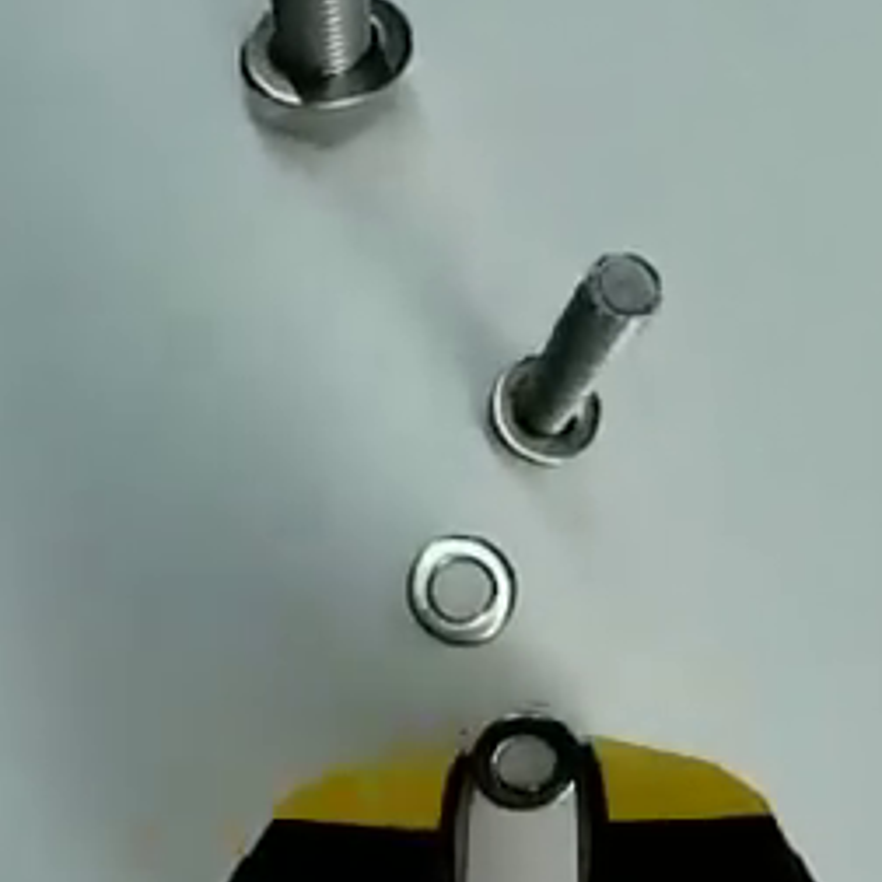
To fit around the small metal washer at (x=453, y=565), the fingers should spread 1.9 cm.
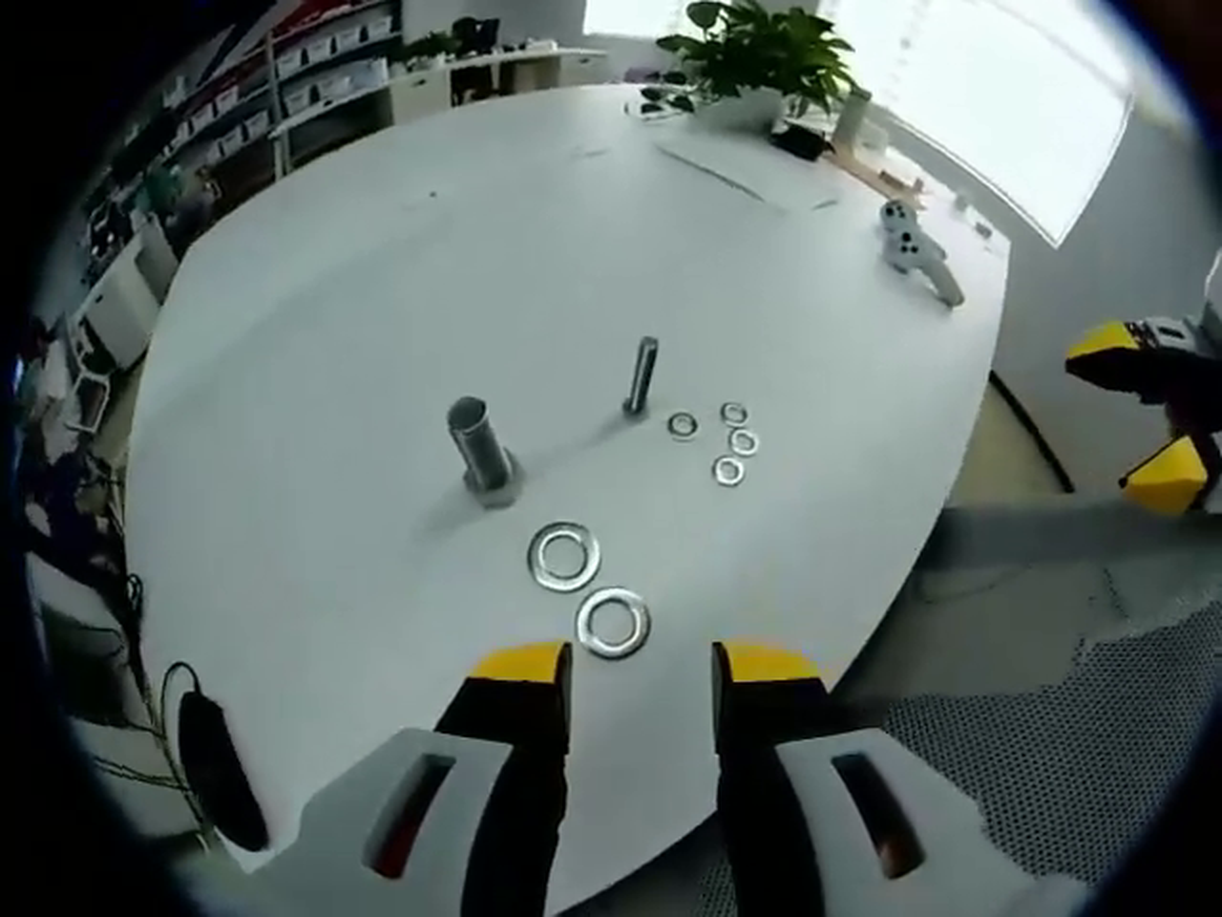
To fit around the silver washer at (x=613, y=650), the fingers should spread 3.6 cm.
